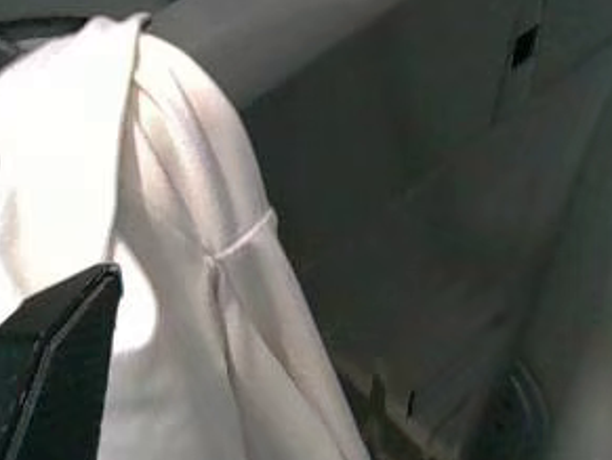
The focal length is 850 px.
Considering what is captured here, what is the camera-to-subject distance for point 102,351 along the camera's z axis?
0.331 feet

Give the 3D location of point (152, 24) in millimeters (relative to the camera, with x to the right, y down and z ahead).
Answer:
(-40, -53, 217)

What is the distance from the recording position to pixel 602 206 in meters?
0.53

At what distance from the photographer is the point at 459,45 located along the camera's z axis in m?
0.28

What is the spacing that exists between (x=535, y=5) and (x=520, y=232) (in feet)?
0.54

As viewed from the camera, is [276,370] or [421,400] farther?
[421,400]

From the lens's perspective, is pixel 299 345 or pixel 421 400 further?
pixel 421 400

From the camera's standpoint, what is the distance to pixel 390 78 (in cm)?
26.1

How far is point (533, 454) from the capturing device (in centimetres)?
75.9

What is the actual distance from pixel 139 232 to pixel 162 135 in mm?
24

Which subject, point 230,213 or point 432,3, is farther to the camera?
point 432,3

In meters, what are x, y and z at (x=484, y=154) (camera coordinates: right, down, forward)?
(0.071, -0.031, 0.339)

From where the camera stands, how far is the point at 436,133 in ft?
0.98

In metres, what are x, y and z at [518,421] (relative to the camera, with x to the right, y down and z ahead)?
(0.179, 0.160, 0.737)

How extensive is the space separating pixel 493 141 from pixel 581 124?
89 mm

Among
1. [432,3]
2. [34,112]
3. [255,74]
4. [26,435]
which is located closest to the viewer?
[26,435]

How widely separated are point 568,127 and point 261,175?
20.1 centimetres

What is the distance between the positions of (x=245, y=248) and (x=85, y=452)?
0.422ft

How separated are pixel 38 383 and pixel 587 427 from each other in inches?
25.87

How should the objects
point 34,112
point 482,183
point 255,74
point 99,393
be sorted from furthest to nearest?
point 482,183
point 255,74
point 34,112
point 99,393

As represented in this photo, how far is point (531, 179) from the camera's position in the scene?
40.0 cm

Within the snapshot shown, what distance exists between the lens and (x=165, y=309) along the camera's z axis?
19.2 cm

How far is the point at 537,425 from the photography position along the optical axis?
2.367 feet
